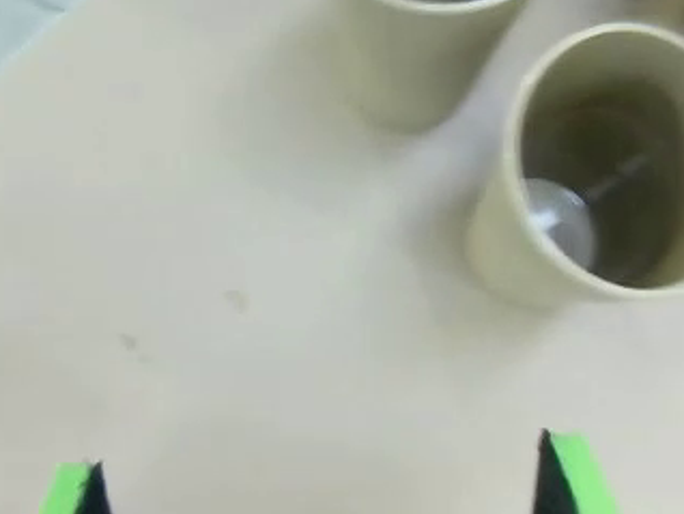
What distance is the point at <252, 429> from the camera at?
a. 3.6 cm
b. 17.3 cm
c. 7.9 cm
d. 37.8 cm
d

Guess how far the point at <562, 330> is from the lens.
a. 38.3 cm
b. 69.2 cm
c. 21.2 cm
a

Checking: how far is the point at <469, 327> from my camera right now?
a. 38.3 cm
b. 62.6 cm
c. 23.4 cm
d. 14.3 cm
a

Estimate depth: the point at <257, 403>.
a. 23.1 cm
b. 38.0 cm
b

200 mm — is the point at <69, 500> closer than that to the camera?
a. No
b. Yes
b

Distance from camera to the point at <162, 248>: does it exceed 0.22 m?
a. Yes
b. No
a

